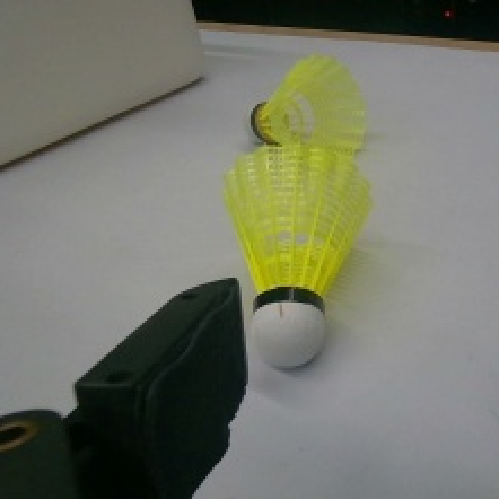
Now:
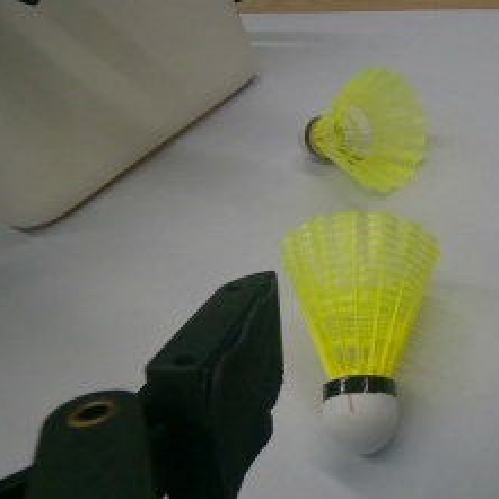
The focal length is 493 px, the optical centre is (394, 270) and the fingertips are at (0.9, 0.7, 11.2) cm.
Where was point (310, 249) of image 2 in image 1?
[253, 176]
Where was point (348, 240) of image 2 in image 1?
[290, 168]
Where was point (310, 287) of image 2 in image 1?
[249, 210]
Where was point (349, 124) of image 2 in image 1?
[295, 112]
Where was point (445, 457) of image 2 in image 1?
[368, 371]
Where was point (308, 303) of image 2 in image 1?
[245, 226]
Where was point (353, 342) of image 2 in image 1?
[287, 258]
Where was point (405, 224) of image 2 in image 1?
[344, 163]
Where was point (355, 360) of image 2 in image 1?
[288, 274]
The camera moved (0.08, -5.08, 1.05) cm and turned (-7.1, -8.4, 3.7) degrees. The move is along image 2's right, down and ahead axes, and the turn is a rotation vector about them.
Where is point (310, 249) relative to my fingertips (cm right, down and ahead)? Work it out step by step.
Match in image 1: (253, 176)
Lens distortion: small
With the camera's turn undone = (253, 176) rotated by (7.1, 8.4, -3.7) degrees = (318, 122)
Parallax in y = 122 − 249 = -127 px
Pixels from centre = 122 − 270 = -148 px
Depth = (focal length × move down − pixels from centre × move ahead) / parallax = (493 × (-5.08) − (-148) × 1.05) / (-127) = (-2504.44 − (-155.4)) / (-127) = -2349.04 / (-127) = 18.5 cm
Right of the camera = (x − centre x) × depth / focal length = (310 − 394) × 18.5 / 493 = -3.2 cm
Down from the camera = (y − centre y) × depth / focal length = (249 − 270) × 18.5 / 493 = -0.8 cm
From the fingertips = (right, down, depth) − fingertips = (-3.2, -0.8, 18.5) − (0.9, 0.7, 11.2) = (-4.1, -1.5, 7.3) cm
Between the fingers? no
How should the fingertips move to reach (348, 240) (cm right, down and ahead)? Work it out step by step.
Match in image 1: (290, 168)
Lens distortion: small
With the camera's turn undone = (290, 168) rotated by (7.1, 8.4, -3.7) degrees = (353, 110)
Parallax in y = 110 − 240 = -130 px
Pixels from centre = 110 − 270 = -160 px
Depth = (focal length × move down − pixels from centre × move ahead) / parallax = (493 × (-5.08) − (-160) × 1.05) / (-130) = (-2504.44 − (-168)) / (-130) = -2336.44 / (-130) = 18.0 cm
Right of the camera = (x − centre x) × depth / focal length = (348 − 394) × 18.0 / 493 = -1.7 cm
Down from the camera = (y − centre y) × depth / focal length = (240 − 270) × 18.0 / 493 = -1.1 cm
From the fingertips = (right, down, depth) − fingertips = (-1.7, -1.1, 18.0) − (0.9, 0.7, 11.2) = (-2.6, -1.8, 6.8) cm
Between the fingers? no
